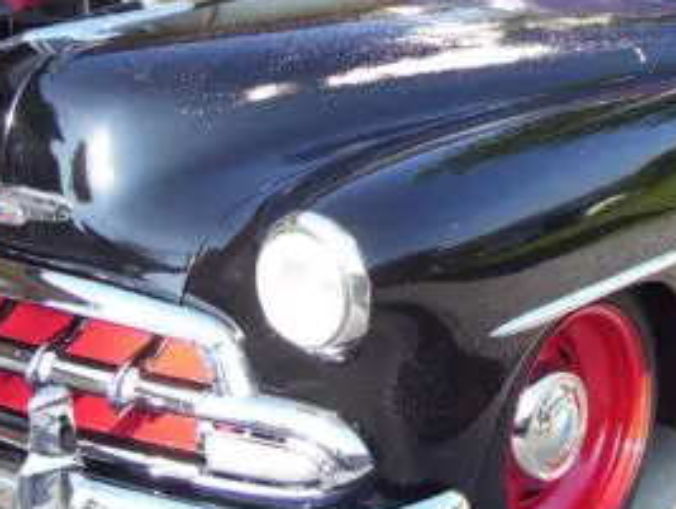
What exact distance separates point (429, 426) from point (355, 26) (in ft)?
3.67

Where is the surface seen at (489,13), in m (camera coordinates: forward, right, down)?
(3.61, 0.35, -0.56)

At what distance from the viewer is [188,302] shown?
274 centimetres

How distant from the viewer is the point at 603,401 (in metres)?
3.32

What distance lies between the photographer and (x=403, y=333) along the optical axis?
8.78ft

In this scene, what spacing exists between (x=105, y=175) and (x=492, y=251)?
736mm

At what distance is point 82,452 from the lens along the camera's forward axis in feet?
9.31

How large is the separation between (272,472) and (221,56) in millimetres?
982

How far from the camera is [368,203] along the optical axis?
270cm

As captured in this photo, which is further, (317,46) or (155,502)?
(317,46)

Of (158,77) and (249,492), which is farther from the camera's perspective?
(158,77)

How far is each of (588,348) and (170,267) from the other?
95 centimetres

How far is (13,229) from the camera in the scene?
3.03 meters

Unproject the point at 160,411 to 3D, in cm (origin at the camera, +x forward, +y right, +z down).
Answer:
(277, -30, 27)

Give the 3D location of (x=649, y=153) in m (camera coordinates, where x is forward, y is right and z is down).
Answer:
(3.17, 0.64, -0.21)

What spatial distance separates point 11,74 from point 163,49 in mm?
314

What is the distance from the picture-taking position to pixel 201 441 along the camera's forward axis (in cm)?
274

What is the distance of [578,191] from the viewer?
2.98 meters

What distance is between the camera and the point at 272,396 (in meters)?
2.66

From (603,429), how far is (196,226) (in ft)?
3.46
